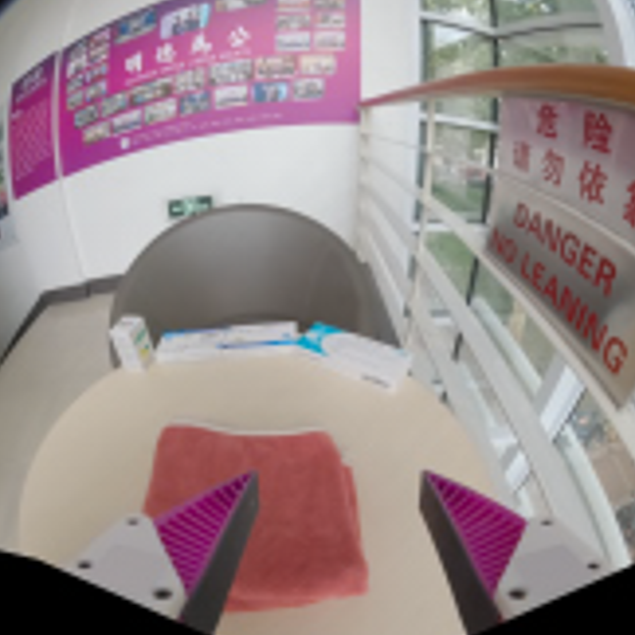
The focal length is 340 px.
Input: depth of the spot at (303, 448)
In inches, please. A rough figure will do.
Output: approx. 13 inches
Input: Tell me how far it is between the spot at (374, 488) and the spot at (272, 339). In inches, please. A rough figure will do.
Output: approx. 10 inches
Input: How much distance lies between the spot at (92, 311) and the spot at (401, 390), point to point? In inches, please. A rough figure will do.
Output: approx. 102 inches
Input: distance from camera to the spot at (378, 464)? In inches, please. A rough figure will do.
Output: approx. 13 inches
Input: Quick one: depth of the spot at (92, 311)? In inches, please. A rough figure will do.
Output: approx. 88 inches
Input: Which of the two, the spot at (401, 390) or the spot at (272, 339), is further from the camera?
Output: the spot at (272, 339)
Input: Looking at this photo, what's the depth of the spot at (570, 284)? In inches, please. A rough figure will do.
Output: approx. 14 inches
